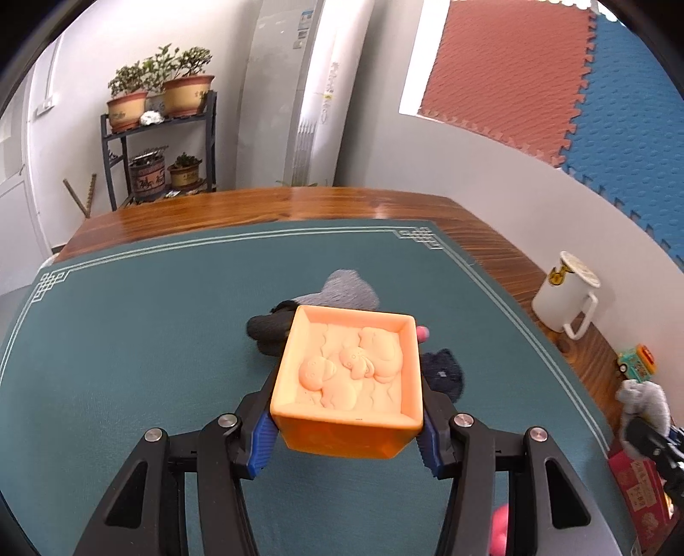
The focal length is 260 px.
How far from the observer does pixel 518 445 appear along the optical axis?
63 mm

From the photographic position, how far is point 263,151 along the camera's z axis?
1036 mm

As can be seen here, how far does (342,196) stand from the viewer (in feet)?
1.757

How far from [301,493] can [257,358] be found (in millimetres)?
115

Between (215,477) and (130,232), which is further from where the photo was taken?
(130,232)

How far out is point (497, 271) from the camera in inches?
15.88

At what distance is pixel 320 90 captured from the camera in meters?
0.835

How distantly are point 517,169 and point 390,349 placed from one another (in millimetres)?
642

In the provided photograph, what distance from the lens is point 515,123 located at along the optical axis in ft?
1.482

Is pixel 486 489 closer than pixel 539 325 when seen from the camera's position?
Yes

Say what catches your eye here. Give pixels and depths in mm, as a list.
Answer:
- orange block (349,377): 94 mm

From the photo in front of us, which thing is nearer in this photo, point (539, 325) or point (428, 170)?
point (539, 325)

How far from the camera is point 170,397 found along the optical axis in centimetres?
16.2

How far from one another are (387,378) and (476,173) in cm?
71.8

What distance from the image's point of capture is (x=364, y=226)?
0.424 metres

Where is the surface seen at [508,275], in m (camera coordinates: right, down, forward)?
(0.292, -0.044, 0.404)

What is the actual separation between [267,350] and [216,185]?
1.517 metres

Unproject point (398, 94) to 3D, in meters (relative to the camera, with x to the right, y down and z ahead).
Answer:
(0.213, -0.827, 0.803)
